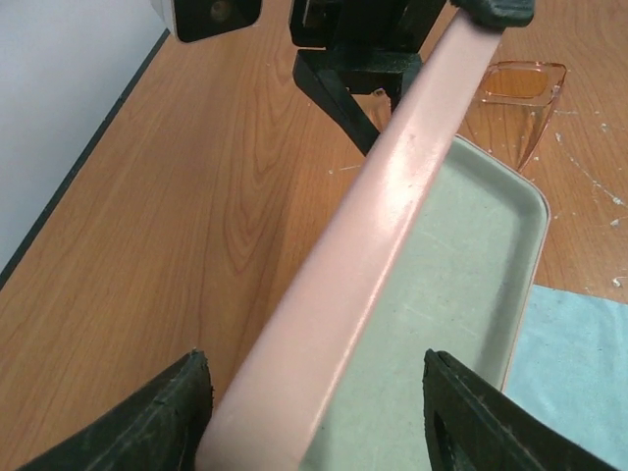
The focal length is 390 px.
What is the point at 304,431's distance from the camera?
64mm

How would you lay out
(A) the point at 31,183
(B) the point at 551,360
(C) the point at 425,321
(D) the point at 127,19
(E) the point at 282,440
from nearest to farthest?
1. (E) the point at 282,440
2. (C) the point at 425,321
3. (B) the point at 551,360
4. (A) the point at 31,183
5. (D) the point at 127,19

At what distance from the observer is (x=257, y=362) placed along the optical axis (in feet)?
0.22

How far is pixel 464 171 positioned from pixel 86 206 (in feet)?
1.07

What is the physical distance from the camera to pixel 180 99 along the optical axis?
0.43m

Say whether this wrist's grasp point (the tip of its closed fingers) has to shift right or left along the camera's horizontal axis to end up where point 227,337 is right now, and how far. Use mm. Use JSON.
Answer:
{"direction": "left", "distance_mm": 57}

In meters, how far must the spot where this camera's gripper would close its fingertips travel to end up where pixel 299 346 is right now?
0.03

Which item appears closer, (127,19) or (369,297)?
(369,297)

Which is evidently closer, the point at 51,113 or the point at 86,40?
the point at 51,113

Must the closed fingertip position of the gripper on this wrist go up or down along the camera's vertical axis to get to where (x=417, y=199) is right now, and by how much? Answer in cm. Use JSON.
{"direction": "up", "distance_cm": 4.3}

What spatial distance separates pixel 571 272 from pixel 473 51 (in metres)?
0.20

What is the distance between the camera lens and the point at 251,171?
0.34 m

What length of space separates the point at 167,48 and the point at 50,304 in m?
0.38

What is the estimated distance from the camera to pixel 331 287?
6.8cm

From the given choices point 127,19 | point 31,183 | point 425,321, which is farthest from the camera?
point 127,19

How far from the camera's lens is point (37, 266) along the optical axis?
316mm

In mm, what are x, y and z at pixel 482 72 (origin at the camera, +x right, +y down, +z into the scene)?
(45, -43, 99)

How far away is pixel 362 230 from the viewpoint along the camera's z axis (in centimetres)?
7.4

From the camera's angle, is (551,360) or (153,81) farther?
(153,81)

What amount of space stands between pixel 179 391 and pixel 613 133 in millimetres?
374

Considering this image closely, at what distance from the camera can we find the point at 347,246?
0.235 ft

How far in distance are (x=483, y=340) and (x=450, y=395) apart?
0.10m

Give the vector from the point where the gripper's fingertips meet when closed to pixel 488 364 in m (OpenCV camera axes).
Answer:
(0.068, 0.015, 0.054)

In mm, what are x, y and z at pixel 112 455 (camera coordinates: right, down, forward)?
(-28, 30, 53)

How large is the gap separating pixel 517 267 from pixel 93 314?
0.28 meters

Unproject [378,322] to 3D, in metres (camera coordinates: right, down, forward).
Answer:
(0.026, 0.033, 0.149)

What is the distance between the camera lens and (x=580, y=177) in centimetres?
28.6
